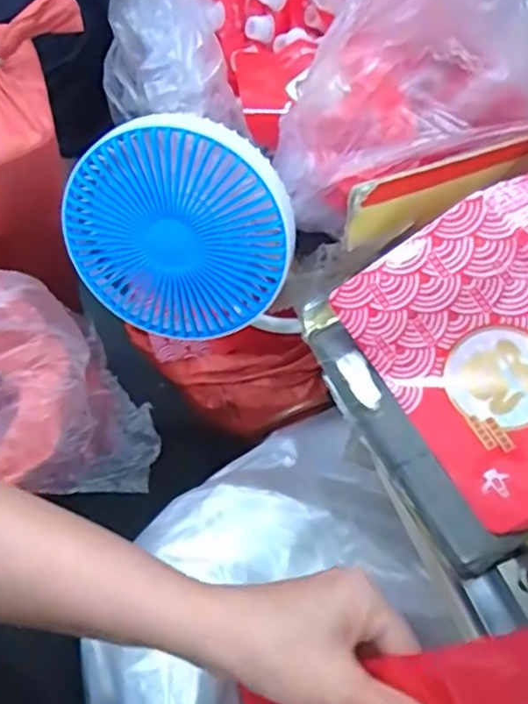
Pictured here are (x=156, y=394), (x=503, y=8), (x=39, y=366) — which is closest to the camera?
(x=503, y=8)

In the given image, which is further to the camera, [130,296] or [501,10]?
[130,296]

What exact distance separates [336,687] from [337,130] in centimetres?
32.5

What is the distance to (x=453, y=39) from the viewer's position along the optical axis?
1.365 feet

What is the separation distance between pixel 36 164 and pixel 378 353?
0.347 meters

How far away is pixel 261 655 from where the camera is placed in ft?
1.066

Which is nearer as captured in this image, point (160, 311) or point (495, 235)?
point (495, 235)

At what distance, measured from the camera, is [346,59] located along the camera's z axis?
39.4 cm

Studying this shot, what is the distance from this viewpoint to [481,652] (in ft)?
1.110

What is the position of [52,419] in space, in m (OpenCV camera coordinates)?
(-0.175, 0.055, 0.523)

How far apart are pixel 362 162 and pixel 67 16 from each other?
30.7 cm

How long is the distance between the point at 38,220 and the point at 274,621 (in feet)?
1.522

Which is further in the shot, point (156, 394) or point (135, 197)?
point (156, 394)

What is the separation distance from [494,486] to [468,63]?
26.9 centimetres

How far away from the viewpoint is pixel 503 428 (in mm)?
416

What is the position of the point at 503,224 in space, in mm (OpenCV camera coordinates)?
(148, -81, 414)

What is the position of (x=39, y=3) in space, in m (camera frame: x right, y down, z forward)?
(-0.193, -0.300, 0.514)

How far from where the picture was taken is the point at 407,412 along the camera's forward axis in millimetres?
430

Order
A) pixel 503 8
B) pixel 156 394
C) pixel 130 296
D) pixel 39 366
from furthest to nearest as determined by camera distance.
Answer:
pixel 156 394 → pixel 39 366 → pixel 130 296 → pixel 503 8

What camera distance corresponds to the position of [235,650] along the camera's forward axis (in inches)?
12.80

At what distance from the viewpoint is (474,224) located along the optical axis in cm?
41.4

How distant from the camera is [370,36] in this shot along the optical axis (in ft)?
1.276

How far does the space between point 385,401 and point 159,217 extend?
0.194 metres
